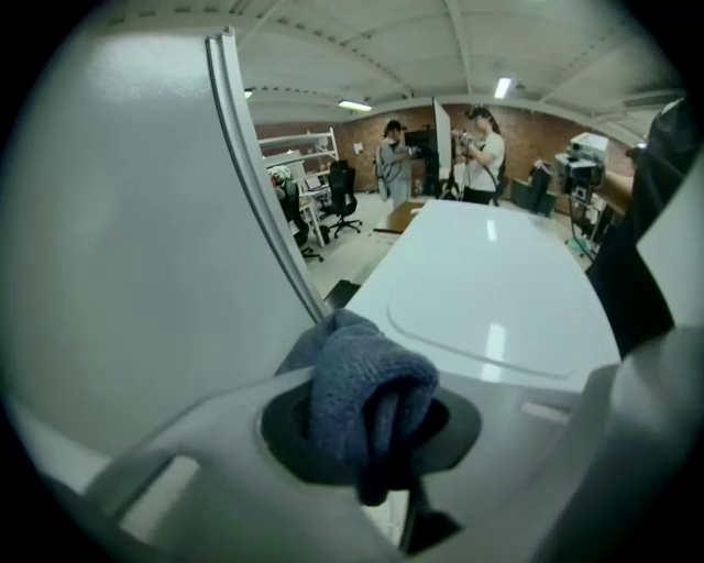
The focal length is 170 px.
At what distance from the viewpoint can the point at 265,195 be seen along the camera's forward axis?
0.885 feet

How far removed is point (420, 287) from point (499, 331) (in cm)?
8.5

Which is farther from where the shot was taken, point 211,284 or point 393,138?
point 393,138

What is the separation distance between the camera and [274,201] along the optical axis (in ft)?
0.954

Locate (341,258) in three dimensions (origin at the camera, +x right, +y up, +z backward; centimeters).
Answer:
(-21.6, 28.9, -212.3)

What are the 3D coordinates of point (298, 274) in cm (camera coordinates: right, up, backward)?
(-14.6, 1.7, -39.2)

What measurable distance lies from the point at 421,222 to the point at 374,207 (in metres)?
3.701

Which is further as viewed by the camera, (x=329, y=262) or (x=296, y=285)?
(x=329, y=262)

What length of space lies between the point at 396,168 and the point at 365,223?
3.756ft

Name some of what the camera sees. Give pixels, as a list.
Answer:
- cloth (358, 379)

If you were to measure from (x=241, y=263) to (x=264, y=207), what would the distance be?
0.383 ft

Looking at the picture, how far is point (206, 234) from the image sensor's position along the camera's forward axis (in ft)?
0.632

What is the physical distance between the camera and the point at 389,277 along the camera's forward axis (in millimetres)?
188

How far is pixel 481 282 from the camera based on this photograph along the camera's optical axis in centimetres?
15.7

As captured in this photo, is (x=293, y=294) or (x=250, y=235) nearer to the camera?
(x=250, y=235)

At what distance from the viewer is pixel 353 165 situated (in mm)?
4729

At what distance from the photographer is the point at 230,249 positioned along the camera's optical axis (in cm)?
23.4

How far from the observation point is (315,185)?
8.979 feet
